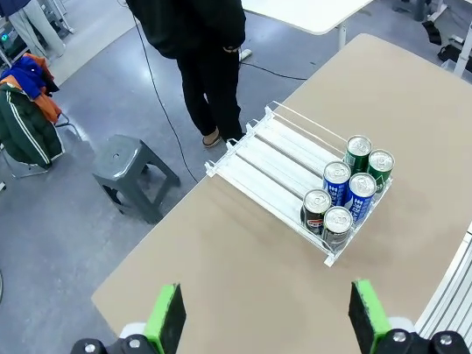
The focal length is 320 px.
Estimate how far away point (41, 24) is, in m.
2.456
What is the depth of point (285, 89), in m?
2.160
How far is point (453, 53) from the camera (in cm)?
211.0
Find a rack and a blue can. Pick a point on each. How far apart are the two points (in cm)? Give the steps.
Rack: at (278, 161), depth ≈ 76.7 cm
Blue can: at (337, 170), depth ≈ 58.2 cm
Difference across the image ≈ 10.9 cm
Depth difference = 76.7 - 58.2 = 18.5 cm
Distance = sqrt(difference across the image^2 + depth difference^2) = sqrt(10.9^2 + 18.5^2) = 21.5 cm
